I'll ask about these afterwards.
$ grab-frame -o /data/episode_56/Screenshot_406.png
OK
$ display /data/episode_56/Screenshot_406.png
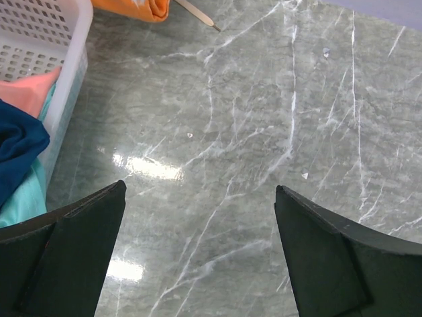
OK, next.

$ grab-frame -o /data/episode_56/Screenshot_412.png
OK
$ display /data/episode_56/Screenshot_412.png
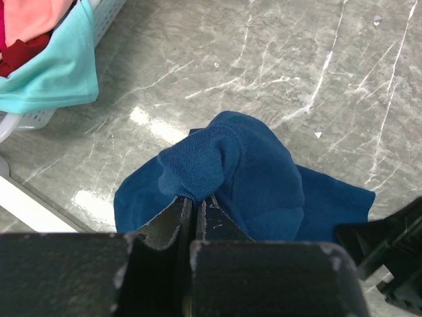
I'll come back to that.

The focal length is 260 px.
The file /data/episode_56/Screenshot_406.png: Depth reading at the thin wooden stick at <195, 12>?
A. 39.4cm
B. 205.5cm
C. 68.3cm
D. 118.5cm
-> A
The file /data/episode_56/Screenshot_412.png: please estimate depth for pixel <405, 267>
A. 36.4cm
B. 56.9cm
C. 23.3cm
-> C
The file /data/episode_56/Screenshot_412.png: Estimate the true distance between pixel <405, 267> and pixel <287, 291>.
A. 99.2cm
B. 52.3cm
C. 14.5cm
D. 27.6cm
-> D
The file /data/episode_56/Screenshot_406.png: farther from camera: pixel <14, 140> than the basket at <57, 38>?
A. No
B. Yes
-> A
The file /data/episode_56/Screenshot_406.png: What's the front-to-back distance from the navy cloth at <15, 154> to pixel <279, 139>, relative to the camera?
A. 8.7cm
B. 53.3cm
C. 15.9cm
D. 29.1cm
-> C
